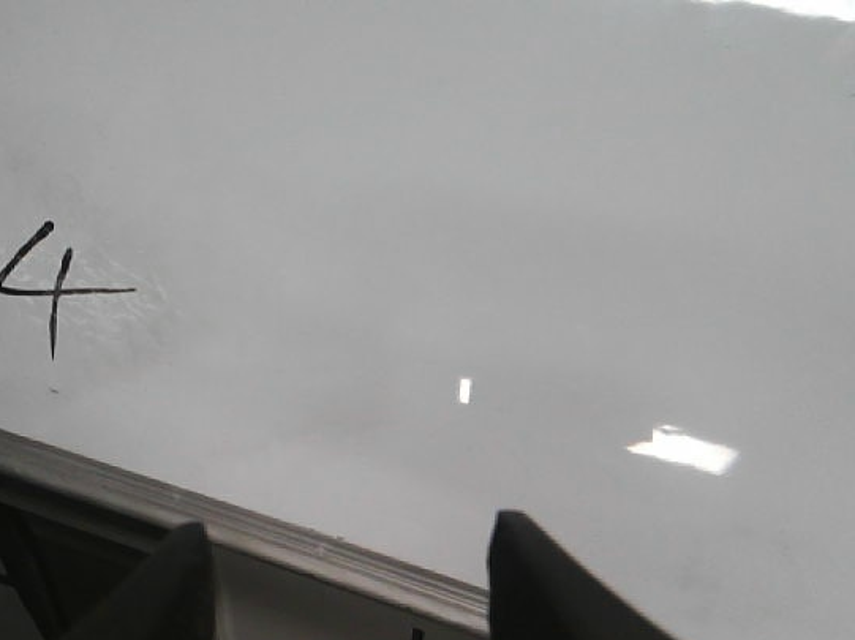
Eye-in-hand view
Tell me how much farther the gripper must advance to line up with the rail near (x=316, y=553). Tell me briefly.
0.194 m more.
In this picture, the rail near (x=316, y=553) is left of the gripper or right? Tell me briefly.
Going by the photo, left.
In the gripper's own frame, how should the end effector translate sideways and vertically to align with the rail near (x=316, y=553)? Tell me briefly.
The gripper should go 0.015 m left and 0.129 m down.
